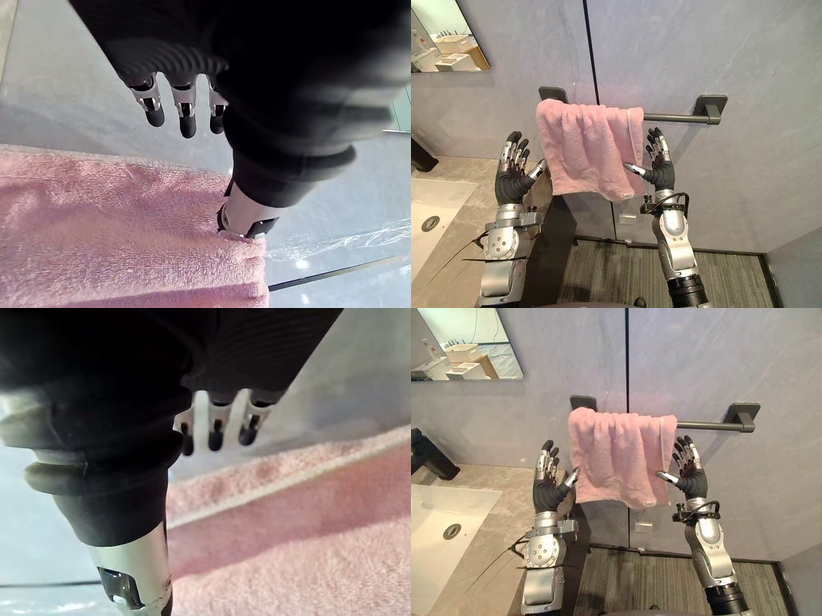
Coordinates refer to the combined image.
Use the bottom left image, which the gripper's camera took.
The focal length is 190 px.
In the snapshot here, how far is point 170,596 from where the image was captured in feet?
0.336

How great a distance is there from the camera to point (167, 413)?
57mm

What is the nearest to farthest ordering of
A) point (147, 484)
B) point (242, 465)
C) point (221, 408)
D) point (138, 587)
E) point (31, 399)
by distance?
point (31, 399) < point (147, 484) < point (138, 587) < point (221, 408) < point (242, 465)

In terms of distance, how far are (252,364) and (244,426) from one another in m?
0.087

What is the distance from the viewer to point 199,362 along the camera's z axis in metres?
0.060

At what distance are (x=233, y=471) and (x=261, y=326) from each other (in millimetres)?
133

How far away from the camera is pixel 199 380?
0.075 metres

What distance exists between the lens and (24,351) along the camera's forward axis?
38mm

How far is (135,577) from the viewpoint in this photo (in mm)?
81

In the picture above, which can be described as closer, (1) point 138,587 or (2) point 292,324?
(2) point 292,324

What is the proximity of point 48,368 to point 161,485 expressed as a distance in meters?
0.044

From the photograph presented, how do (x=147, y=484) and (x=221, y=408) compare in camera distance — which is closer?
(x=147, y=484)

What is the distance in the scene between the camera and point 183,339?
4.8 centimetres

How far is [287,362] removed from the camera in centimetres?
7.4

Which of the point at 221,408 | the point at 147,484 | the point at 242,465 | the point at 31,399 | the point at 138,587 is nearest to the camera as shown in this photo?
the point at 31,399

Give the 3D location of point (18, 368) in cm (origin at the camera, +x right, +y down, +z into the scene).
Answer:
(-3.7, -2.0, 3.9)

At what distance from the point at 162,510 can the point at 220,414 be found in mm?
90

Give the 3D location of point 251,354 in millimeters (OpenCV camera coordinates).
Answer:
(17, -38, 65)

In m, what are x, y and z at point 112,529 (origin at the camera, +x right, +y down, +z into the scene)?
(-0.030, 0.021, 0.067)

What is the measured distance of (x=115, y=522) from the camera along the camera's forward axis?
0.066 meters

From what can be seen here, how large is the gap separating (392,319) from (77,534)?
24.1cm

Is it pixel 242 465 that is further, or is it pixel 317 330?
pixel 242 465

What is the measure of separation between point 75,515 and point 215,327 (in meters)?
0.070
